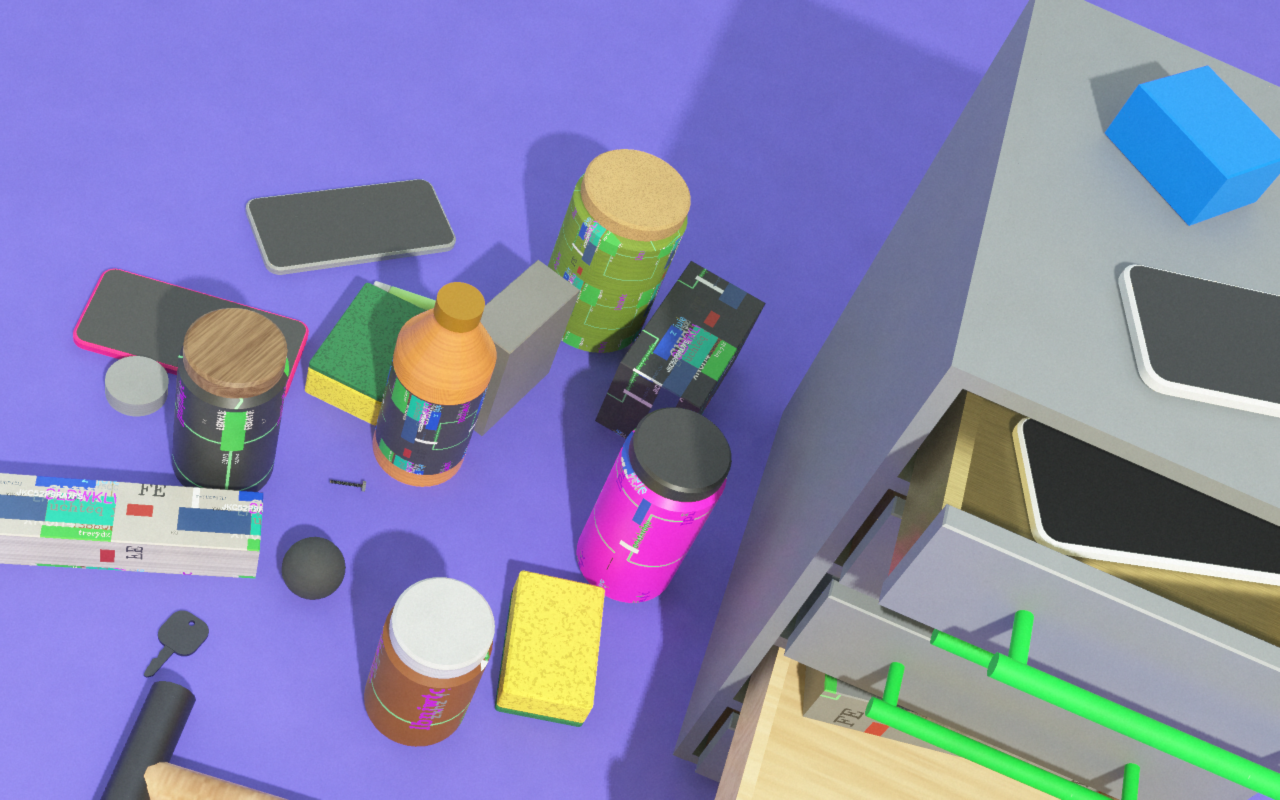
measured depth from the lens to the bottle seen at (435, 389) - 961 mm
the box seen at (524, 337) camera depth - 1023 mm
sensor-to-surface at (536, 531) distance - 1053 mm
